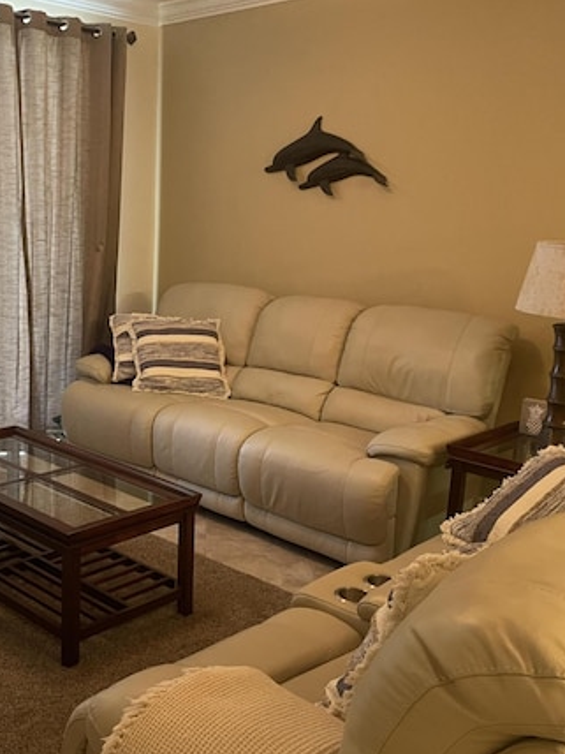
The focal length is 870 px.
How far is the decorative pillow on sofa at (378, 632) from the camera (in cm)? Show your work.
Endpoints: (452, 549), (325, 708)
Real size ~ 34.4 cm
Size in the image = sqrt((452 - 325)**2 + (708 - 549)**2) = 203 px
Depth = focal length * real size / size in the image = 870 * 34.4 / 203 = 147.4 cm
